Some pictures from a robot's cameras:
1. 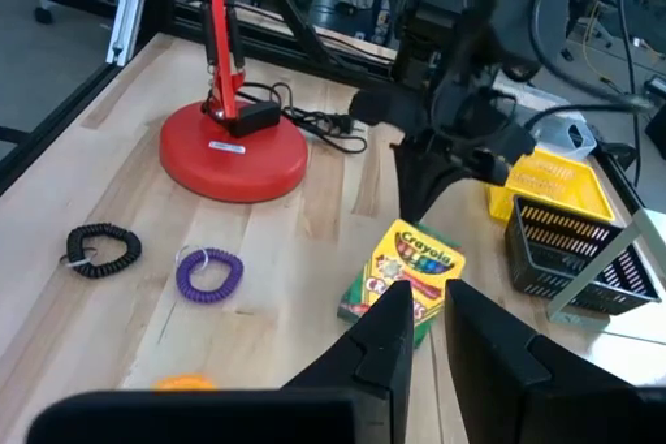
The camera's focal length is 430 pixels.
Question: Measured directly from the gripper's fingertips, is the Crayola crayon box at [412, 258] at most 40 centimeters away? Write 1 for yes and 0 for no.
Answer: 1

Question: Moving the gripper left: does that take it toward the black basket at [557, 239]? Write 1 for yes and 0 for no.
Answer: 0

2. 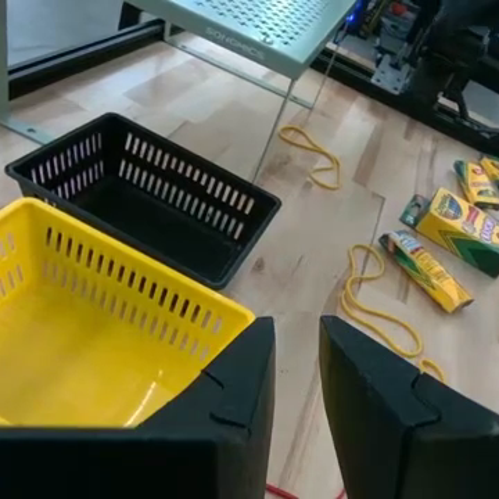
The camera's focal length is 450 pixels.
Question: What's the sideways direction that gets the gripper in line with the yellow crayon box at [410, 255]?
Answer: right

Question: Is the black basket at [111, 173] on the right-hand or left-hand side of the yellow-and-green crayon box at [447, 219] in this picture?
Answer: left

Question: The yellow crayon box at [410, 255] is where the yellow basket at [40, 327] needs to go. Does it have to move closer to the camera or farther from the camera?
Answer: farther

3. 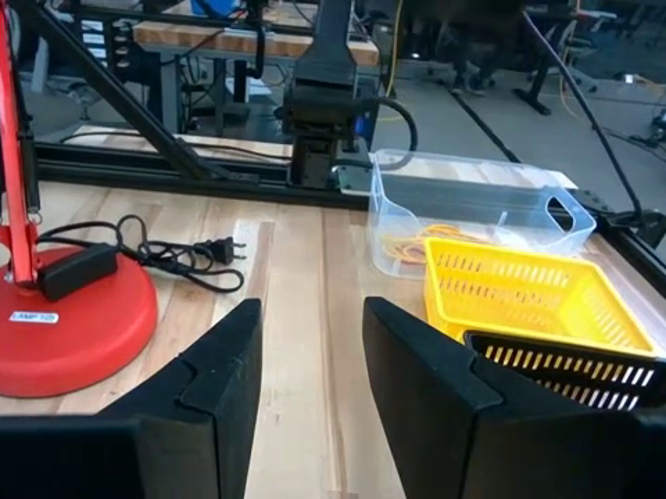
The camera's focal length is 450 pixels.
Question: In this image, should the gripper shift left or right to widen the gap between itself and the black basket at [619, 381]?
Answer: left

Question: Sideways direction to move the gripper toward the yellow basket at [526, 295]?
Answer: right

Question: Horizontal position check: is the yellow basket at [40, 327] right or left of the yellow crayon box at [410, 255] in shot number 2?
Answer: left

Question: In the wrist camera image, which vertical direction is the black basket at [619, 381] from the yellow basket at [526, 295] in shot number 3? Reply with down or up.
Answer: down

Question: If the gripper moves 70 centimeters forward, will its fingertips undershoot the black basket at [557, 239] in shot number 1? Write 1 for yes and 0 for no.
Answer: 0

